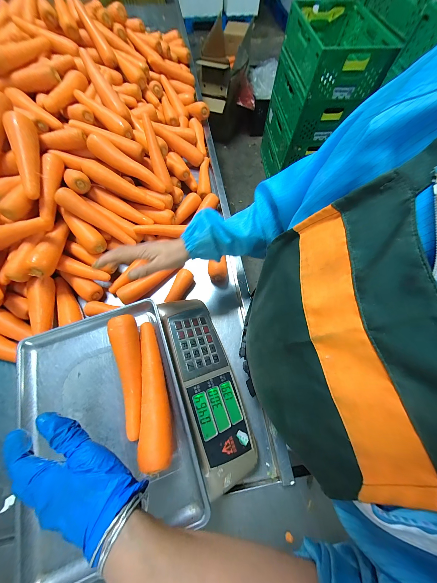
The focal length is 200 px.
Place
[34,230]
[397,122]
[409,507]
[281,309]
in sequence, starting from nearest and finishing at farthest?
[409,507] < [397,122] < [281,309] < [34,230]

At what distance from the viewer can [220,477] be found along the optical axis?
327 mm

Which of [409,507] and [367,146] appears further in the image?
[367,146]

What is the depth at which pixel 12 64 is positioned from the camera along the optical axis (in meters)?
0.556

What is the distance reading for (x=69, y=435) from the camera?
183 mm

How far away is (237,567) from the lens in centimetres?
15.2

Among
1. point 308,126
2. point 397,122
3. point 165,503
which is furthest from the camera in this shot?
point 308,126

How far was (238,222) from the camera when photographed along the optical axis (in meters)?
0.358

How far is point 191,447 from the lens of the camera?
0.301 m

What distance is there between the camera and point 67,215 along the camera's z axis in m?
0.480

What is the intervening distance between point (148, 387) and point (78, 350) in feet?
0.517

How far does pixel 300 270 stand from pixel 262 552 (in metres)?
0.248

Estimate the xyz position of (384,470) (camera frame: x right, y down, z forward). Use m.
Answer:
(0.117, 0.126, 0.144)

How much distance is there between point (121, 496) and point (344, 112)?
170.6 centimetres

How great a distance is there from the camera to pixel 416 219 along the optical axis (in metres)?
0.147

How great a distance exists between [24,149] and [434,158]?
26.32 inches

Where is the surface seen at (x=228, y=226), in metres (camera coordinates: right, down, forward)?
(0.018, -0.113, 0.355)

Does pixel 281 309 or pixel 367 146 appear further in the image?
pixel 281 309

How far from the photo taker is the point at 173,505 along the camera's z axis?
0.280m

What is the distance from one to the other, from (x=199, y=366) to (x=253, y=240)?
256 mm

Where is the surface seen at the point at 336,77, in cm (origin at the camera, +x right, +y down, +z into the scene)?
(56.3, -102.2, 97.6)

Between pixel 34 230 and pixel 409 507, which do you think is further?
pixel 34 230

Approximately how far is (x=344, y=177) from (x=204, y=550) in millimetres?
330
